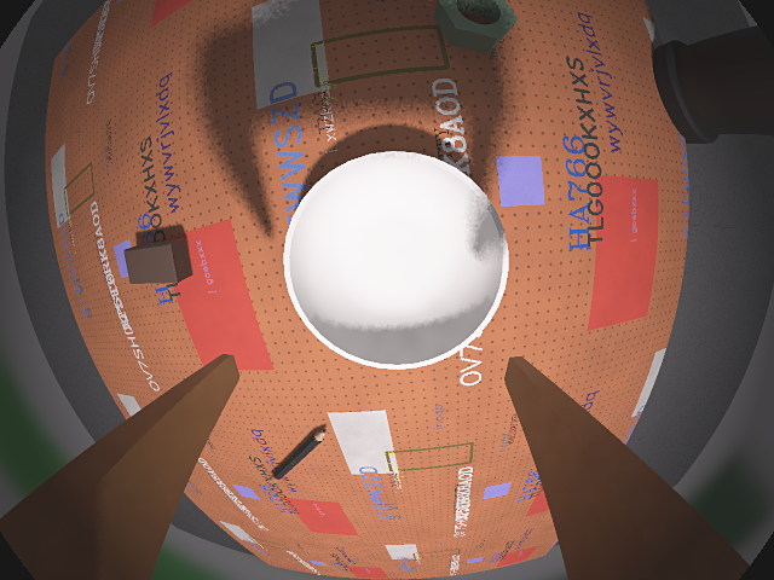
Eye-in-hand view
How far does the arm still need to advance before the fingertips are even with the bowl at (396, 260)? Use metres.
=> ~0.07 metres
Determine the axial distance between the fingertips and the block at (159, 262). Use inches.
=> ~2 inches
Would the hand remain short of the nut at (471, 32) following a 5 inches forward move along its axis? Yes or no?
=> no
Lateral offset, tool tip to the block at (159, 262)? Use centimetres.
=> left: 15 centimetres
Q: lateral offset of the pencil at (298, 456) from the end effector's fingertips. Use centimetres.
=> left: 7 centimetres
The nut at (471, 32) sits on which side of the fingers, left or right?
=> right
